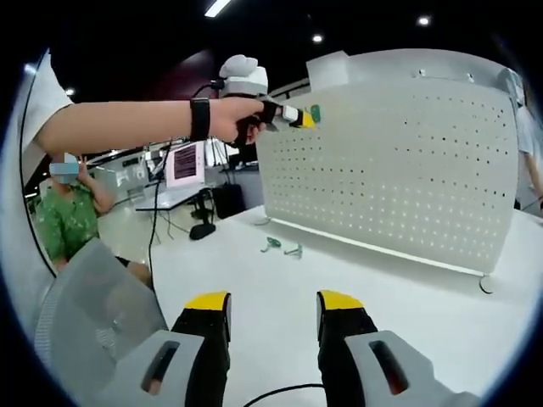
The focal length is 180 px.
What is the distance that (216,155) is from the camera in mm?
5316

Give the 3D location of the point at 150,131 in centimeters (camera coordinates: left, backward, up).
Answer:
(15.5, -16.9, 9.8)

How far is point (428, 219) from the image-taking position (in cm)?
25.6

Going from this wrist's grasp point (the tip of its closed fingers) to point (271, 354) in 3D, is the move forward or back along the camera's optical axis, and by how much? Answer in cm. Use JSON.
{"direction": "forward", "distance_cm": 5.2}

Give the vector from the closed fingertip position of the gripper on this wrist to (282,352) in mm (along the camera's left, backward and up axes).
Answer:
(1, -54, -132)

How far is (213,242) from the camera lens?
1.691 feet

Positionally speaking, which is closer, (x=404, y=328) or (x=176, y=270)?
(x=404, y=328)

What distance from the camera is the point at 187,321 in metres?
0.066

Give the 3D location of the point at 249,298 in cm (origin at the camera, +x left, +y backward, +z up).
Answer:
(4.5, -29.0, -15.7)

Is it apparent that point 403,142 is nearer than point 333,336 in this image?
No

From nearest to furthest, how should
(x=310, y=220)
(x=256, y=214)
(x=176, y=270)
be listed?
1. (x=176, y=270)
2. (x=310, y=220)
3. (x=256, y=214)

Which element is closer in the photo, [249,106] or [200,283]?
[249,106]

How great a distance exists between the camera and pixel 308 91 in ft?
10.263

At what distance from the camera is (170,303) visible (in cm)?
27.4

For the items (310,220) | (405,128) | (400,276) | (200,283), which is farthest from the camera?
(310,220)

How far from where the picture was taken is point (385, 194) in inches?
12.50

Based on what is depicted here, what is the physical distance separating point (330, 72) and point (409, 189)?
2785mm

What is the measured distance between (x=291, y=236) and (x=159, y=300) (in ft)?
1.223

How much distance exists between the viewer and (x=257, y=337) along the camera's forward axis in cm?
21.0

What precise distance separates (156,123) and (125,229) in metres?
4.059

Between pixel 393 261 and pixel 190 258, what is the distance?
0.498 metres

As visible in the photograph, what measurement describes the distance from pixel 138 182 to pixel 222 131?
19.905ft

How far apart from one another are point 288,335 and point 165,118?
0.332 meters

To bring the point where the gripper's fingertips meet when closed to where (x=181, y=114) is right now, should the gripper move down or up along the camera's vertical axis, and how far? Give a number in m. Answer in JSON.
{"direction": "up", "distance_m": 0.176}

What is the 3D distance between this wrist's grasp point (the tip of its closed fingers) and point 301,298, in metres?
0.180

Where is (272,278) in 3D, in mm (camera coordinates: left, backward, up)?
(3, -338, -136)

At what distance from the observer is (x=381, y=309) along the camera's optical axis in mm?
213
